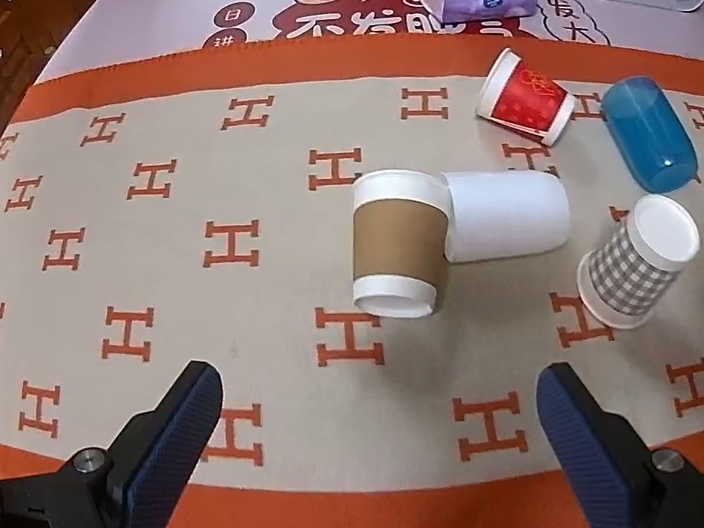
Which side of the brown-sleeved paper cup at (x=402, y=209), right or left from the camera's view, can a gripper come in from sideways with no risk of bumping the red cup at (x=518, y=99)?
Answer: left
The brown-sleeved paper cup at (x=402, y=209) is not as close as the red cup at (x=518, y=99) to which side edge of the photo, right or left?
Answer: right
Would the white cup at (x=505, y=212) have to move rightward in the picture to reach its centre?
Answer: no
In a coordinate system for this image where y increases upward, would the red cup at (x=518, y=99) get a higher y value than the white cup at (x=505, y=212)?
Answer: yes
